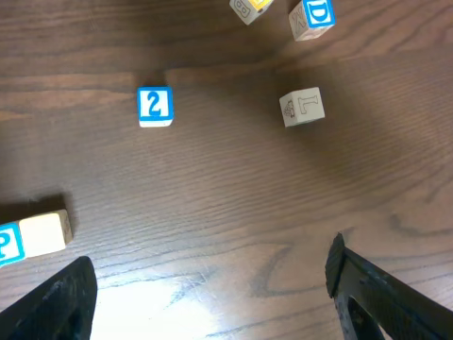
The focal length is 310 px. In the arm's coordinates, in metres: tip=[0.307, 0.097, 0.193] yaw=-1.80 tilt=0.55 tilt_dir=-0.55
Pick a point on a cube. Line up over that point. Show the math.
Cube: at (155, 97)
Going straight down, the gripper lands at: (165, 223)
Gap right in the picture ~ -0.014 m
Gap up in the picture ~ 0.110 m
Picture right, in the arm's axes = (cos(yaw), sin(yaw)) = (cos(-1.80), sin(-1.80)) = (-0.227, -0.974)
Picture up, in the arm's axes = (-sin(yaw), cos(yaw)) = (0.974, -0.227)
Move = gap right * picture right + gap up * picture up = -0.014 * (-0.227, -0.974) + 0.110 * (0.974, -0.227) = (0.110, -0.011) m
New position = tip + move = (0.307, 0.097) + (0.110, -0.011) = (0.417, 0.086) m
Length of the move = sqrt(0.110**2 + (-0.011)**2) = 0.111 m
Lined up already (within 0.02 m)? 0.111 >= 0.02, so no
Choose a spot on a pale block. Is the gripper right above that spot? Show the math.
Pale block: at (45, 231)
Going straight down, the gripper lands at: (165, 223)
Gap right in the picture ~ -0.098 m
Gap up in the picture ~ -0.003 m
Picture right, in the arm's axes = (cos(yaw), sin(yaw)) = (cos(-1.80), sin(-1.80)) = (-0.227, -0.974)
Picture up, in the arm's axes = (-sin(yaw), cos(yaw)) = (0.974, -0.227)
Move = gap right * picture right + gap up * picture up = -0.098 * (-0.227, -0.974) + (-0.003) * (0.974, -0.227) = (0.019, 0.096) m
New position = tip + move = (0.307, 0.097) + (0.019, 0.096) = (0.326, 0.193) m
Length of the move = sqrt(0.019**2 + 0.096**2) = 0.098 m
Lined up (within 0.02 m)? 0.098 >= 0.02, so no
